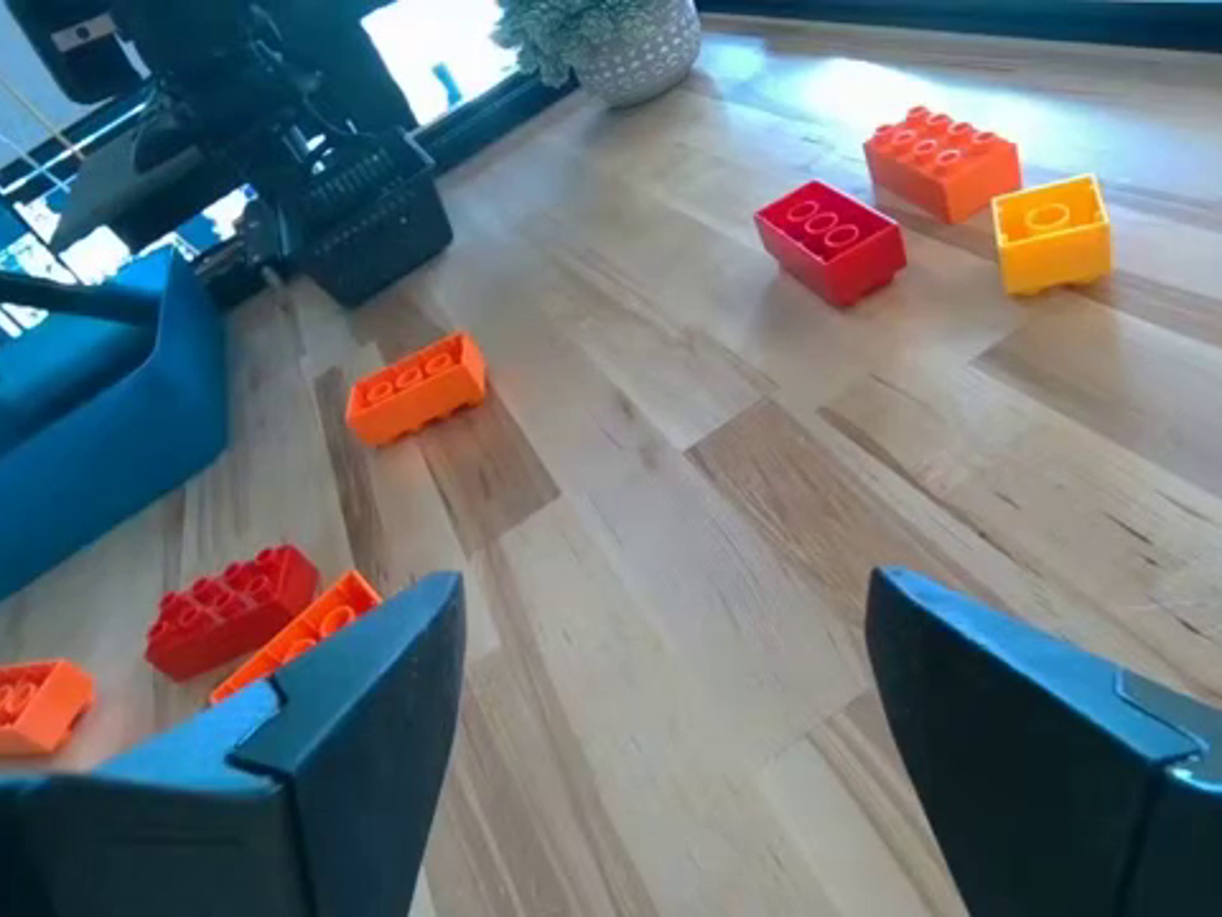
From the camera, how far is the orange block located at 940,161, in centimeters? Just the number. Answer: 33.1
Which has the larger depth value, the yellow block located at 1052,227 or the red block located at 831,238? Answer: red block
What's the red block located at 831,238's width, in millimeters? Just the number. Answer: 37
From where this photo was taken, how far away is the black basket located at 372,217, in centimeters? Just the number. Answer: 51.1
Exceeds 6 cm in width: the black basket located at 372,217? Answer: yes
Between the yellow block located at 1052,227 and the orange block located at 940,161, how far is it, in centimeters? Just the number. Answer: 7.7
